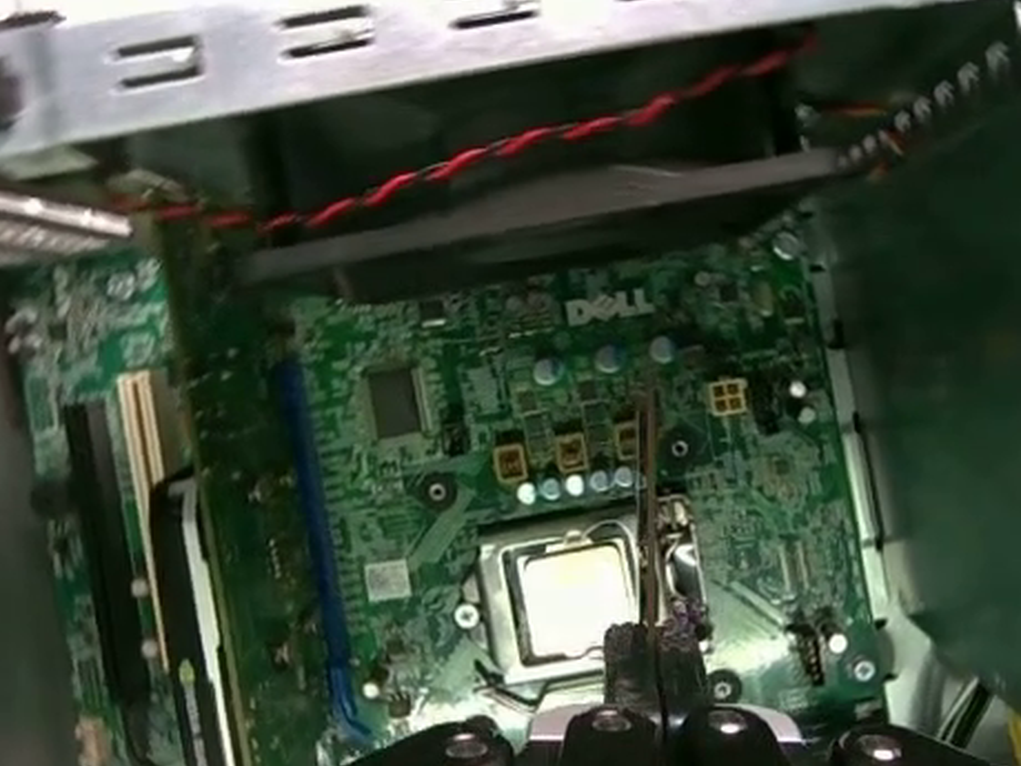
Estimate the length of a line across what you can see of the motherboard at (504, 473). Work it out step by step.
Real size ~ 24.2 cm
Opposite edges: (54, 548), (836, 418)
Size in pixels = sqrt((836 - 54)**2 + (548 - 418)**2) = 793 px
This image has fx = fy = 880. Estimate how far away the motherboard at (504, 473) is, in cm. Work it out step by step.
Distance = focal length * real size / size in pixels = 880 * 24.2 / 793 = 26.9 cm
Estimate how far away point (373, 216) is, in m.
0.13
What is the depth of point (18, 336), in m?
0.27
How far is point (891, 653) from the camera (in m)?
0.28
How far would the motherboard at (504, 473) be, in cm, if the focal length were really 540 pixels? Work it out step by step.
Distance = focal length * real size / size in pixels = 540 * 24.2 / 793 = 16.5 cm
